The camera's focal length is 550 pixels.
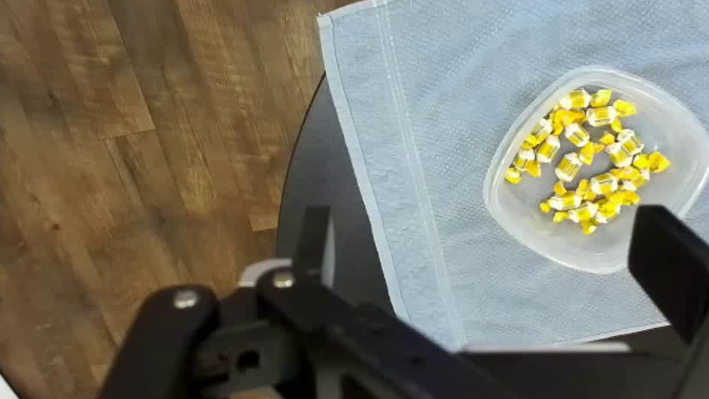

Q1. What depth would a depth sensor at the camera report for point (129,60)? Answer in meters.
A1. Looks like 1.336 m.

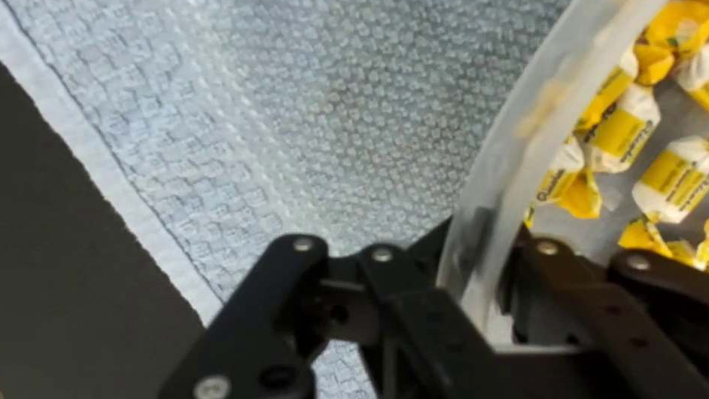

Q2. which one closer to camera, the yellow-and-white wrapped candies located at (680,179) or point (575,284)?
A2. That's point (575,284).

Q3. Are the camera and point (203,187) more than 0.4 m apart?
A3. No.

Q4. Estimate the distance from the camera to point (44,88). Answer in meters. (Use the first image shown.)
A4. Somewhere near 1.386 m.

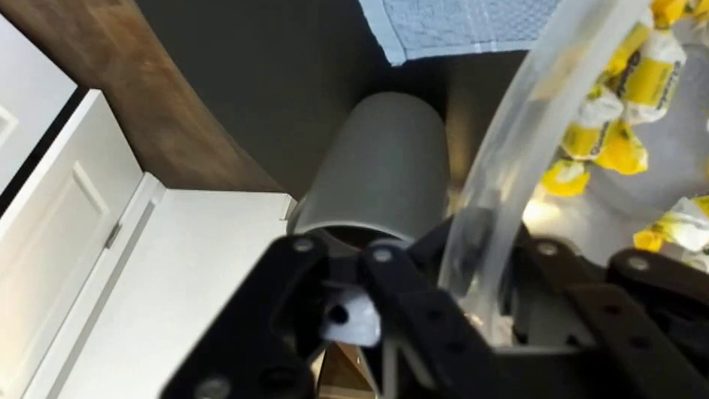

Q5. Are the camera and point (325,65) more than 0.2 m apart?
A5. Yes.

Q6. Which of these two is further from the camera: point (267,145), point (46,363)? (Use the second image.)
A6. Point (46,363) is more distant.

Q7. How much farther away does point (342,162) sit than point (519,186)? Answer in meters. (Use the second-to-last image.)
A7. Roughly 0.071 m farther from the camera.

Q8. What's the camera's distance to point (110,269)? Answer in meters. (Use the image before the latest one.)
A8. I'd estimate 0.220 m.

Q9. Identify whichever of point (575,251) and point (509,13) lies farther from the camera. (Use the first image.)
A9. Point (575,251).

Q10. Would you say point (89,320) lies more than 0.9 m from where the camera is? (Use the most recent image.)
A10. Yes.

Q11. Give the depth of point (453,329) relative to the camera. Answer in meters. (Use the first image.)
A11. Around 0.617 m.

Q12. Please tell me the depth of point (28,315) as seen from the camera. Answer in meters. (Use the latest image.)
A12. I'd say 1.579 m.

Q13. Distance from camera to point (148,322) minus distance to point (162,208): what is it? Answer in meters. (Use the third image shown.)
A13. Depth difference is -0.304 m.

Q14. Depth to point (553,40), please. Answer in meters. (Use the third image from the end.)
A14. Point (553,40) sits about 0.475 m away.

